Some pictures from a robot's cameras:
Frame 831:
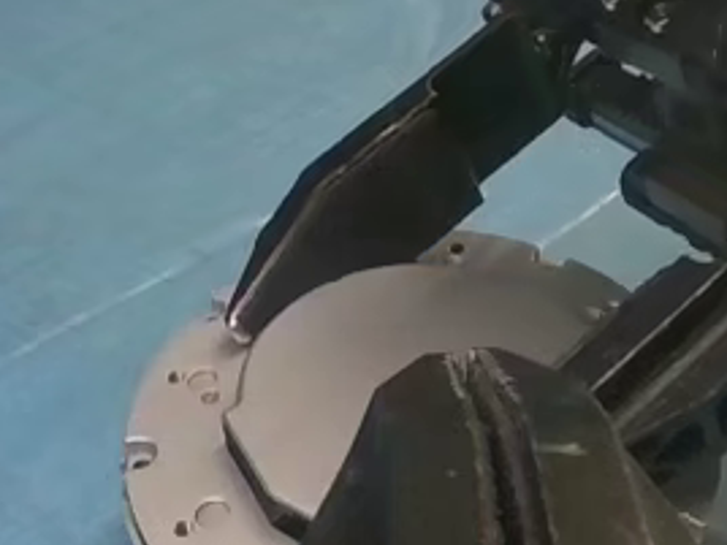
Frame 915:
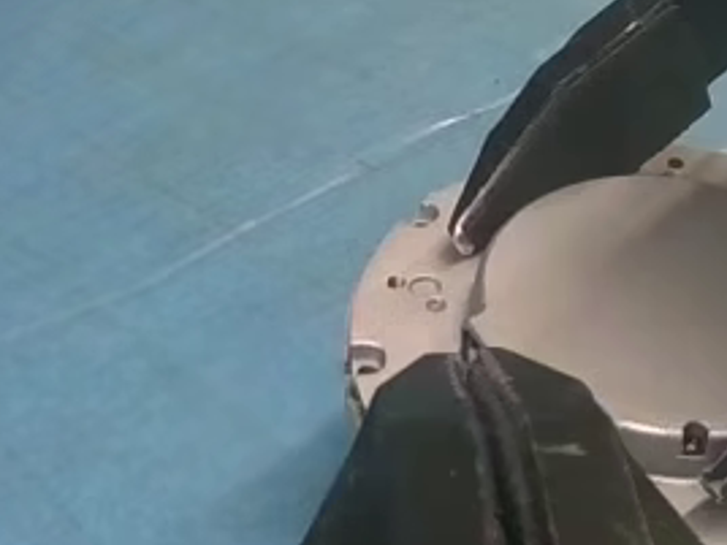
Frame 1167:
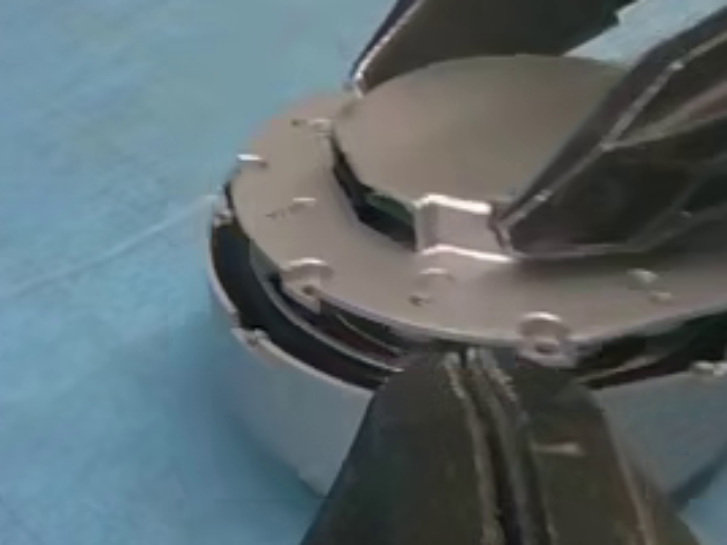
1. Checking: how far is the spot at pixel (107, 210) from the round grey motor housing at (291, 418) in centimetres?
10.6
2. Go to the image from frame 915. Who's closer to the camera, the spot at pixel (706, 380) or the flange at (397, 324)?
spot at pixel (706, 380)
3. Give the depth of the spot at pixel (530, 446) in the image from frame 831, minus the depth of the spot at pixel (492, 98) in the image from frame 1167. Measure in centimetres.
-10.2
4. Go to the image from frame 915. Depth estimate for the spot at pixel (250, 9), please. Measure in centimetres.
36.4
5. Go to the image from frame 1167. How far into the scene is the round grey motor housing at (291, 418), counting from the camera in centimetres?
16.0
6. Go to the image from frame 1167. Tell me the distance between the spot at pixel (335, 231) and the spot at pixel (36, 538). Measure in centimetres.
7.1
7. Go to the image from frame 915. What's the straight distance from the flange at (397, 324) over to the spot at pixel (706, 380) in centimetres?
4.7
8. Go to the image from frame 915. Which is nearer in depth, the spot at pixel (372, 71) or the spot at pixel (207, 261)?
spot at pixel (207, 261)
